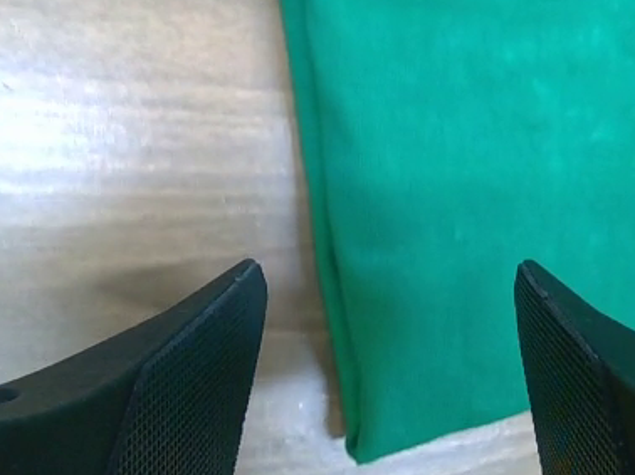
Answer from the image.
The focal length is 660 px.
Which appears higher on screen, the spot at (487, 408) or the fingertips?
the fingertips
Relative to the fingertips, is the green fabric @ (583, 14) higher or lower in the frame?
higher
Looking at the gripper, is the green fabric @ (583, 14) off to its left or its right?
right
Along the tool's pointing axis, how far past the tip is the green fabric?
0.106 m
